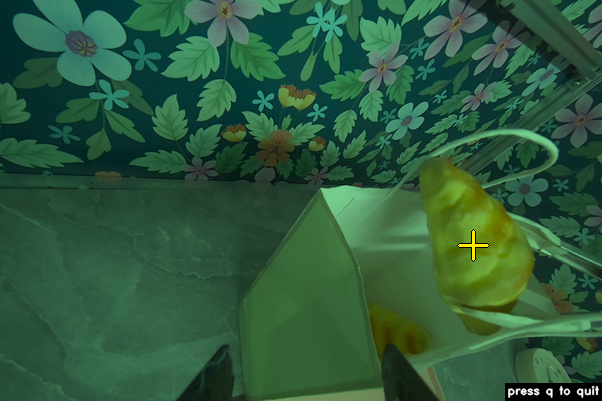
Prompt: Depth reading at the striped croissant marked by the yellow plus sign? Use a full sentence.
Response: The striped croissant marked by the yellow plus sign lies at roughly 0.152 m from the camera.

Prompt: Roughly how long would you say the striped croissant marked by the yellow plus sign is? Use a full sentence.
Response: A ruler laid along the striped croissant marked by the yellow plus sign would read about 0.099 m.

